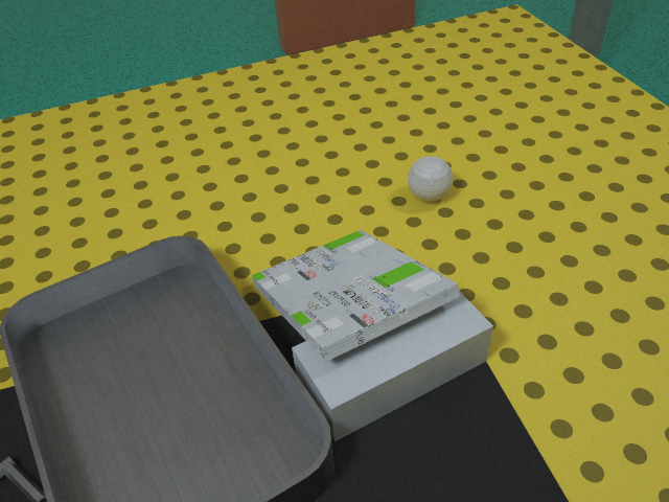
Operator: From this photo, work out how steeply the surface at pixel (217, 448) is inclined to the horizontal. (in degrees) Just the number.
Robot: 0
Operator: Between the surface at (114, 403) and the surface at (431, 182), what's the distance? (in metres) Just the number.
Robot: 0.327
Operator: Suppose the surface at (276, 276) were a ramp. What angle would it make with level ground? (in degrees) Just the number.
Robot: 21
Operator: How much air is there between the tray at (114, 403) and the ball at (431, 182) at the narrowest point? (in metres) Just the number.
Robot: 0.198
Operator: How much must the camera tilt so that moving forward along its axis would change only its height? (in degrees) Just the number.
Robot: 46
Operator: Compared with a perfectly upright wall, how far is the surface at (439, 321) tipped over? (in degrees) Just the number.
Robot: 90
